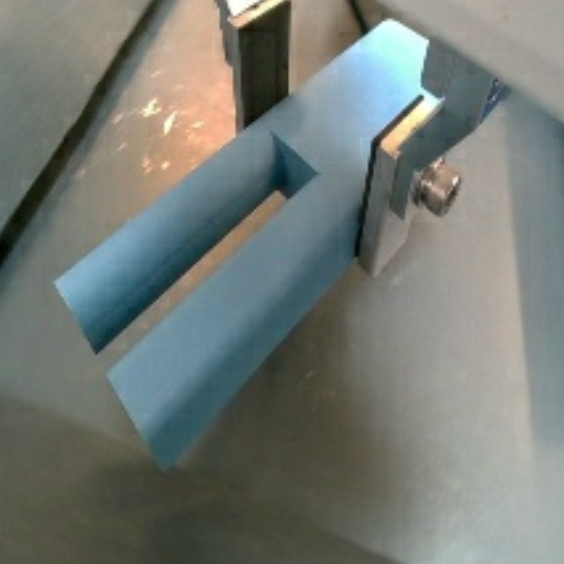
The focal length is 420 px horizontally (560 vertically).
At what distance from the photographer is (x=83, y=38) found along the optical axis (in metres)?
0.226

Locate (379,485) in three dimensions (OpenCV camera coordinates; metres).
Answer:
(0.036, 0.056, 0.153)

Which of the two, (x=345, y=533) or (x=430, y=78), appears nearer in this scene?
(x=430, y=78)

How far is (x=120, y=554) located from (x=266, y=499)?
0.055 metres

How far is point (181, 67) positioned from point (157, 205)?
0.152 m

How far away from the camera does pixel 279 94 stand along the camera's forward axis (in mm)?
144

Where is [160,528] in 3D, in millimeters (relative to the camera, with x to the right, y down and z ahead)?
(-35, 53, 120)

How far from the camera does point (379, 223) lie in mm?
113

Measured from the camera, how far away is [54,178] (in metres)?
0.212

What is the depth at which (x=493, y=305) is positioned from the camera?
18.5 cm

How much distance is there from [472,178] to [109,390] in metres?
0.192

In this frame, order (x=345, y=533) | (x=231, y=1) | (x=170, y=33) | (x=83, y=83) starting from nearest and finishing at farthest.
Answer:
(x=231, y=1)
(x=345, y=533)
(x=83, y=83)
(x=170, y=33)

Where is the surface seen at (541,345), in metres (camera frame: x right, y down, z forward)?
(0.113, 0.021, 0.177)

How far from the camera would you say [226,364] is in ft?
0.336

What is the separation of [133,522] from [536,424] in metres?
0.150

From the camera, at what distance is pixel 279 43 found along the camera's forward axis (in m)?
0.135

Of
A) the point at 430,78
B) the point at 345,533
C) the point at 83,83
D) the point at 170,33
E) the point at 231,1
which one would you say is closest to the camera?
the point at 430,78

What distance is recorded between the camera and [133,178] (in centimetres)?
21.3

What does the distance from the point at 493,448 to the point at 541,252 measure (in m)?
0.083

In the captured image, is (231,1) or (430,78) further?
(231,1)

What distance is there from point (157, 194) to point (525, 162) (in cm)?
19.8

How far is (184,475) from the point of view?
5.63 inches

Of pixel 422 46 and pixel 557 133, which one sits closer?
pixel 422 46
